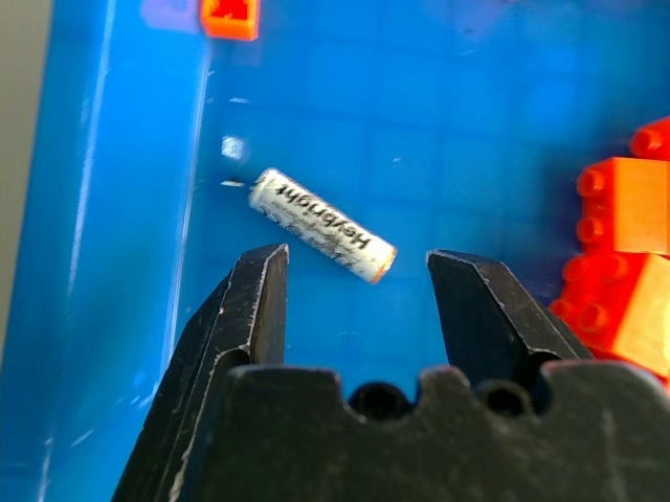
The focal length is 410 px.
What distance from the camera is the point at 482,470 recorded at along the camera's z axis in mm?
50

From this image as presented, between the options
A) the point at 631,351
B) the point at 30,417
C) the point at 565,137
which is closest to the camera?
the point at 30,417

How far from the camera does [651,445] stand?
5.3 cm

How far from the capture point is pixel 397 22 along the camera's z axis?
0.500 feet

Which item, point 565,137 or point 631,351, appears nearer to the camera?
point 631,351

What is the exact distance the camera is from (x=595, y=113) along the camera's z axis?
16.1cm

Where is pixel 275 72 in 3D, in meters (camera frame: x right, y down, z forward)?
(-0.019, -0.063, 0.146)

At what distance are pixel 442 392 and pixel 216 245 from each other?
0.314ft

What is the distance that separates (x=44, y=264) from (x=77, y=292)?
0.035ft

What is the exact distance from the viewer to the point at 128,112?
92 millimetres

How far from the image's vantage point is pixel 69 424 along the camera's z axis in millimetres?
78

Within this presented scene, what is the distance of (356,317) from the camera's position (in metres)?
0.146

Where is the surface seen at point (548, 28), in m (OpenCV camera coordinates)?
(0.086, -0.087, 0.161)

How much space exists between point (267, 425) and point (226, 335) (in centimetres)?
1.8

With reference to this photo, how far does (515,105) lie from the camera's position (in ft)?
0.517

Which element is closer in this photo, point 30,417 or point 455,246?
point 30,417

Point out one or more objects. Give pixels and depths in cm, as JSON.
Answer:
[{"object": "printed battery", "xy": [321, 223], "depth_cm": 13.5}]
